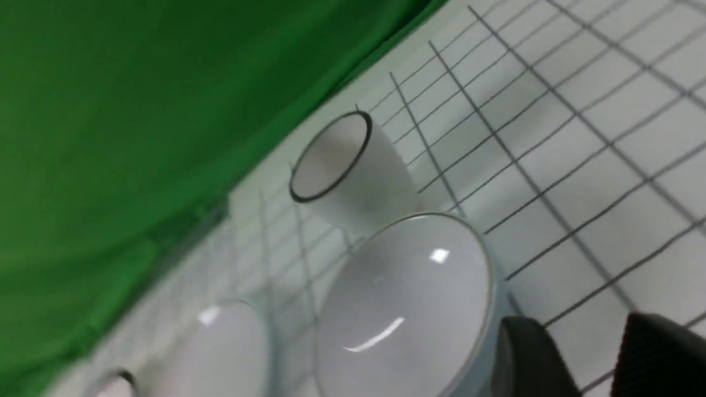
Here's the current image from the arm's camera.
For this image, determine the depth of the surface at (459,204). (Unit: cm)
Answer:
39.2 cm
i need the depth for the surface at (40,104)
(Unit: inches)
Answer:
24.8 in
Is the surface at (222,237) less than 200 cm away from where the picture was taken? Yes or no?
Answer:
yes
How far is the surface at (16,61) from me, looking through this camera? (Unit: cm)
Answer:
60.6 cm
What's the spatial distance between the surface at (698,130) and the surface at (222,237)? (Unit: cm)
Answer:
48.4 cm
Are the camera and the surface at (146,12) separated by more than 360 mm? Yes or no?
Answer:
yes
